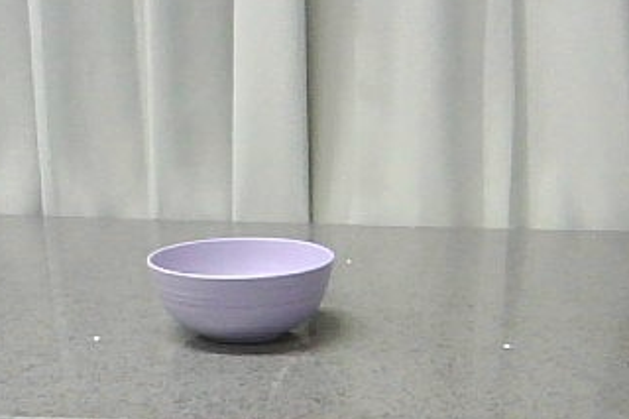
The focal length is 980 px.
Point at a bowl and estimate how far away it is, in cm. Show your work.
Pixel: (232, 288)
Edge pixels: (158, 290), (325, 290)
Apparent size = 325 - 158 = 167 px
Real size: about 11.4 cm
Depth = focal length * real size / apparent size = 980 * 11.4 / 167 = 66.9 cm
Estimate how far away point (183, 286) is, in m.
0.655
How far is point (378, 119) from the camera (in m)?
1.146
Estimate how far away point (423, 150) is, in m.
1.143
